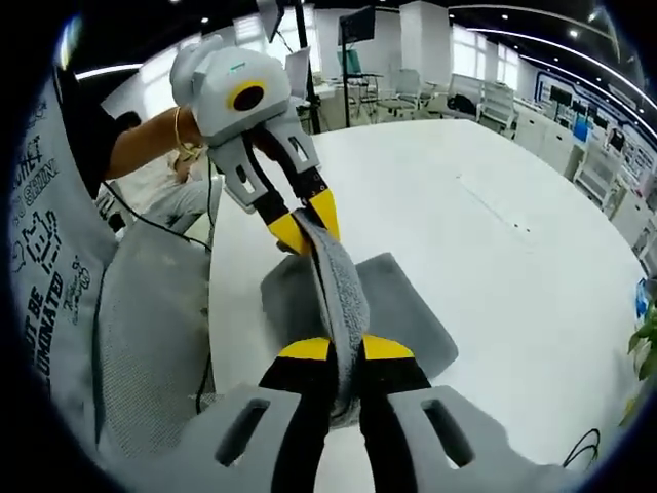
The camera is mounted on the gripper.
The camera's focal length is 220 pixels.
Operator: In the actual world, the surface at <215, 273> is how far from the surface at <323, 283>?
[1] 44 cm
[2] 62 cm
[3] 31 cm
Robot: [3]
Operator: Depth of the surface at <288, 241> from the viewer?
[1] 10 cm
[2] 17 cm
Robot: [2]
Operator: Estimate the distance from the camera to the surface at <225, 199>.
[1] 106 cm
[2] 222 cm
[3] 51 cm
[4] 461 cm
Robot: [3]
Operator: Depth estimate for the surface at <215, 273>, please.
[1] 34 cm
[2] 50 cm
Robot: [1]
